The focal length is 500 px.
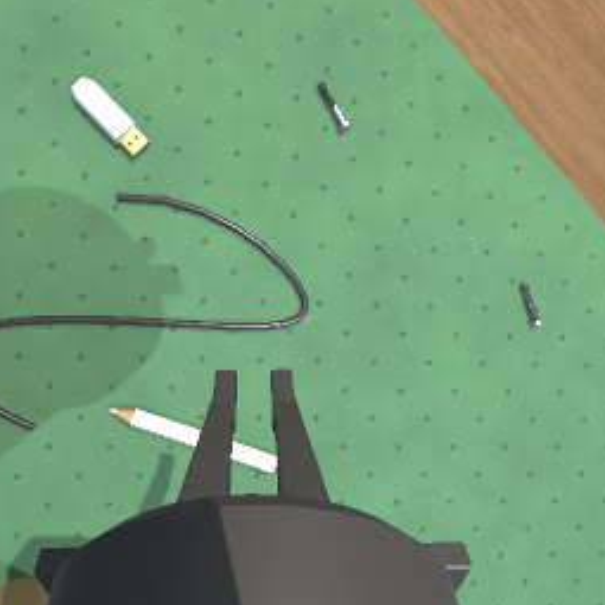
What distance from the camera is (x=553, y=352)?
12.99 inches

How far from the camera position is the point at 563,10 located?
3.321 feet

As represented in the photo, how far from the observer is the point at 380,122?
307 millimetres

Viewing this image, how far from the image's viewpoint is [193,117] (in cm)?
28.7

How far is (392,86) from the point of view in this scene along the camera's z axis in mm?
308

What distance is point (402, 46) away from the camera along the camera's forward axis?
1.014 ft
